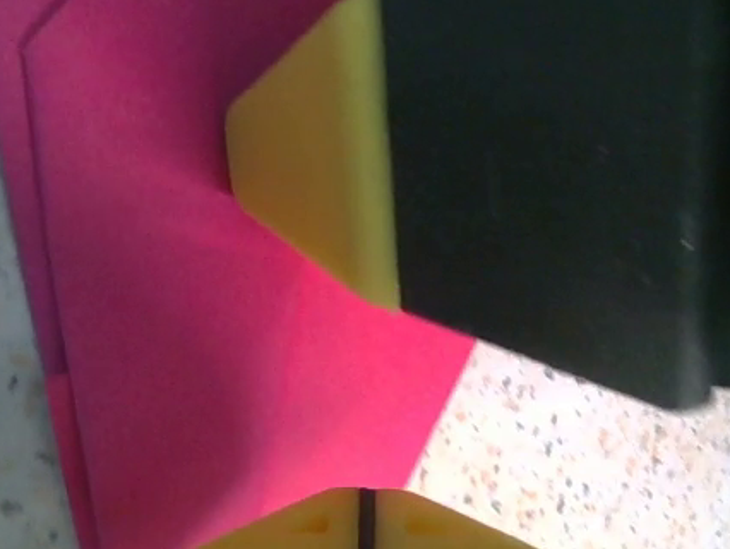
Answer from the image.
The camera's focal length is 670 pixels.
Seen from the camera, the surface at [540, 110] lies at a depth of 0.065 metres.
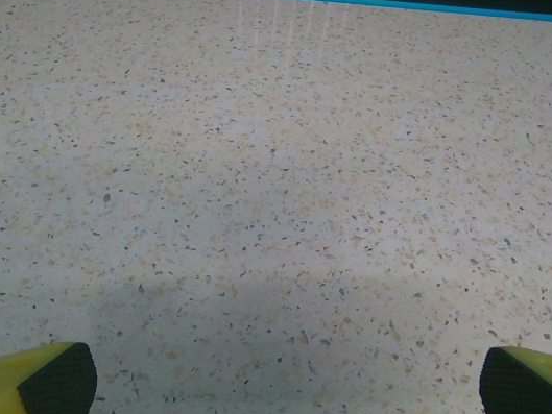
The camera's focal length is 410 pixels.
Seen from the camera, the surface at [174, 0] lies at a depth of 0.350 metres.
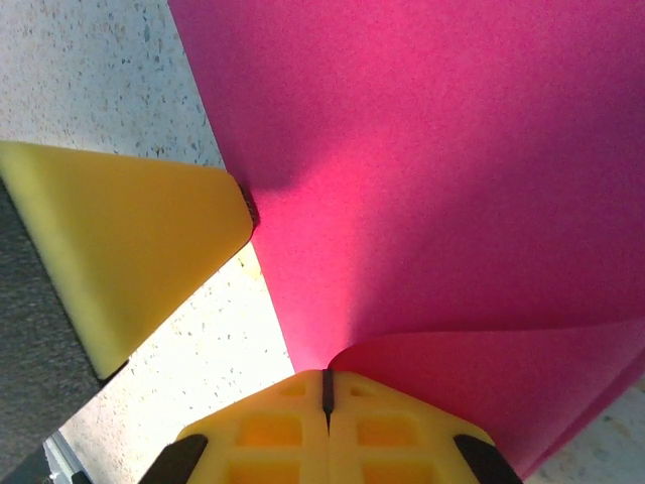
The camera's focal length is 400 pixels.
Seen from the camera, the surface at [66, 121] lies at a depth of 0.206 metres.
